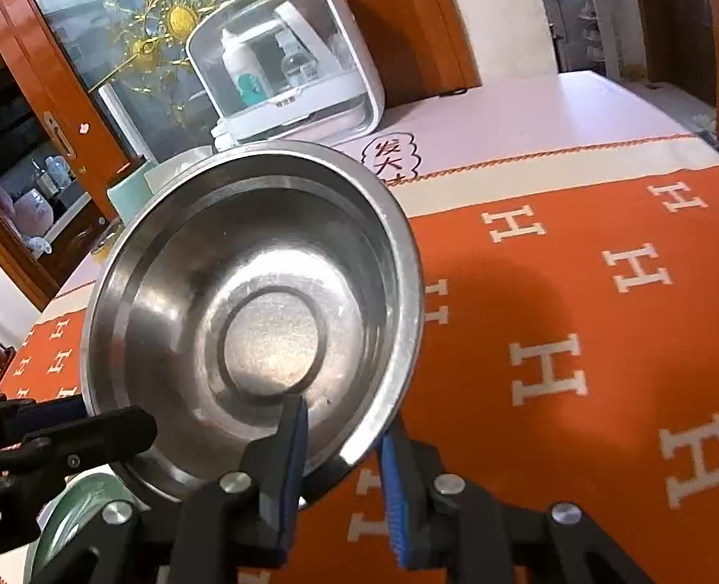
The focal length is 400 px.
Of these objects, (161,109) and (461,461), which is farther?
(161,109)

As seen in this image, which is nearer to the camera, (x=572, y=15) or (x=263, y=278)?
(x=263, y=278)

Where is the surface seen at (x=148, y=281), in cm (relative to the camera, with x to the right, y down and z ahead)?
(-10.4, -0.6, 17.3)

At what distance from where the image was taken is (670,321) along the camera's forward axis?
0.197m

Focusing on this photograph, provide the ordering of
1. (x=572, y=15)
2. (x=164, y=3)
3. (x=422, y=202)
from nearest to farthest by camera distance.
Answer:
1. (x=422, y=202)
2. (x=164, y=3)
3. (x=572, y=15)

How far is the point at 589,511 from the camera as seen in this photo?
0.147m

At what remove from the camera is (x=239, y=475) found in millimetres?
77

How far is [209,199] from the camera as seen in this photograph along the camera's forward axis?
17.3 centimetres

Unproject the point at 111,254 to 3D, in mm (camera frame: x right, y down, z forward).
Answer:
(-119, -19, 160)

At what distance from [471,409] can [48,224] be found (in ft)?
6.007

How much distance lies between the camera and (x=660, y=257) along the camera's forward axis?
0.765ft

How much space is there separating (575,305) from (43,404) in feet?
1.009

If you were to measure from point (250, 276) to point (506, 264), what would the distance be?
0.197 m

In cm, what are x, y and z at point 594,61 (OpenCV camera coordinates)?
(183.4, -179.4, 223.5)

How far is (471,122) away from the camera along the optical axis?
0.506 metres

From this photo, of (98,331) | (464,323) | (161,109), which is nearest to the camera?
(98,331)

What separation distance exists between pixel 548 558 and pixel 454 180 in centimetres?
39.1

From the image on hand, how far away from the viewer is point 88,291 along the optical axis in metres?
0.593

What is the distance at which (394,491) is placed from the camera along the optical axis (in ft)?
0.265

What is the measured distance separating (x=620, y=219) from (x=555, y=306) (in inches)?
4.62

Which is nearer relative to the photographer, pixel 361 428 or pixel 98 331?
pixel 361 428

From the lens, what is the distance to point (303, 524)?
0.195 m

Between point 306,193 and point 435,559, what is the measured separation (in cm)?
14.0
